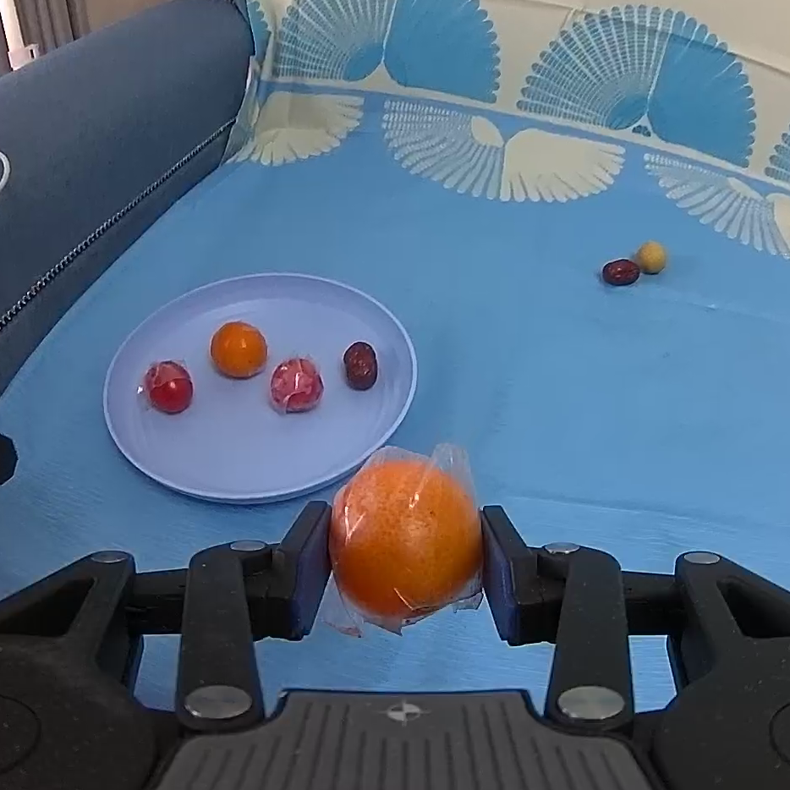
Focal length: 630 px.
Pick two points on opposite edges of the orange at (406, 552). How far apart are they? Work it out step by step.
True size: about 3.3 cm
Edge pixels: (392, 458), (416, 613)
Size in the image = sqrt((416 - 392)^2 + (613 - 458)^2) = 157 px
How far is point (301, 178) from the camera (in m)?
0.631
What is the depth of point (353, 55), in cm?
67.5
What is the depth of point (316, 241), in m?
0.546
